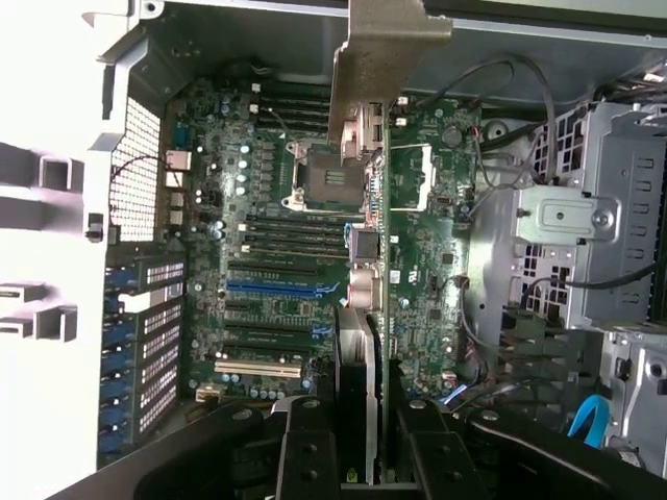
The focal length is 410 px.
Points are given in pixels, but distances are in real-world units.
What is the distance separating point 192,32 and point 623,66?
0.337m

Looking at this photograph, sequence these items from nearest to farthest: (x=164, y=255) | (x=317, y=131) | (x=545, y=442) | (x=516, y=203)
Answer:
1. (x=545, y=442)
2. (x=516, y=203)
3. (x=164, y=255)
4. (x=317, y=131)

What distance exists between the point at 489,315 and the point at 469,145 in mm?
180

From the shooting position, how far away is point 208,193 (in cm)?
41.0

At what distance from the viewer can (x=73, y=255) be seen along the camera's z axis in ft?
1.405

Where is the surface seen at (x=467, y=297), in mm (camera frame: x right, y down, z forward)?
(143, 45, 434)

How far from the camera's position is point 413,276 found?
42.1 centimetres

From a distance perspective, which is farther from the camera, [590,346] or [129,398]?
[590,346]

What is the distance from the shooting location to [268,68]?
0.389 m

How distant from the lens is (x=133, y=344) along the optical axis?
12.20 inches

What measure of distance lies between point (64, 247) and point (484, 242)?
44.2cm

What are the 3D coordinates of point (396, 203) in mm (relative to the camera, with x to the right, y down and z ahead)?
(65, -52, 416)

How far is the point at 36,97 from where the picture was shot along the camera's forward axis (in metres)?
0.426

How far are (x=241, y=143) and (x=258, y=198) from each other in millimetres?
58

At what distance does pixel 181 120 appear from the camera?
1.322 feet

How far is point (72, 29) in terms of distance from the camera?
0.423m

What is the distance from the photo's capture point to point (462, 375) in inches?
16.80

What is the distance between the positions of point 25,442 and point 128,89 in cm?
40.4

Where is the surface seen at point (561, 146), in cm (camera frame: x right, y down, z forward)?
(21.3, -10.1, 37.9)

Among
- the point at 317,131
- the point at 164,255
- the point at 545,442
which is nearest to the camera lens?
the point at 545,442

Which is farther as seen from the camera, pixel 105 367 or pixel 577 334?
pixel 577 334

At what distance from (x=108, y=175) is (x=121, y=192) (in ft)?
0.168

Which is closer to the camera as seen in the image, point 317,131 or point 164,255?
point 164,255
